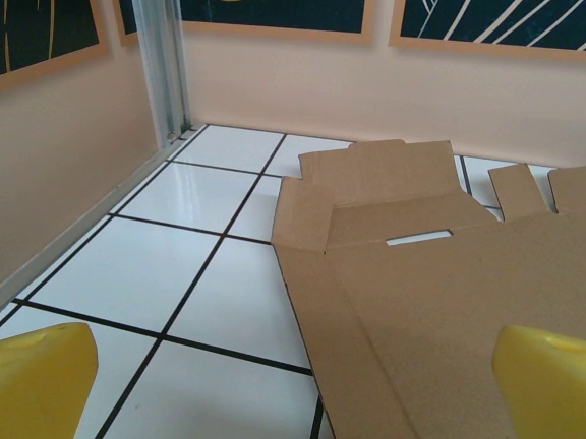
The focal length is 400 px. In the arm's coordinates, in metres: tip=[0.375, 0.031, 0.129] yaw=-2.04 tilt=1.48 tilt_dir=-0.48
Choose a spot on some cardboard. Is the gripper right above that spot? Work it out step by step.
Cardboard: pixel (403, 320)
Going straight down, the gripper lands: below the picture
Offset right in the picture ≈ 0.073 m
Offset up in the picture ≈ 0.113 m
Picture right, in the arm's axes = (cos(yaw), sin(yaw)) = (cos(-2.04), sin(-2.04)) = (-0.452, -0.892)
Picture up, in the arm's axes = (-sin(yaw), cos(yaw)) = (0.892, -0.452)
Move = offset right × picture right + offset up × picture up = 0.073 × (-0.452, -0.892) + 0.113 × (0.892, -0.452) = (0.068, -0.116) m
Target = tip + move = (0.375, 0.031) + (0.068, -0.116) = (0.443, -0.085) m
Length of the move = √(0.068² + (-0.116)²) = 0.134 m
Lined up (within 0.02 m)? 0.134 ≥ 0.02, so no
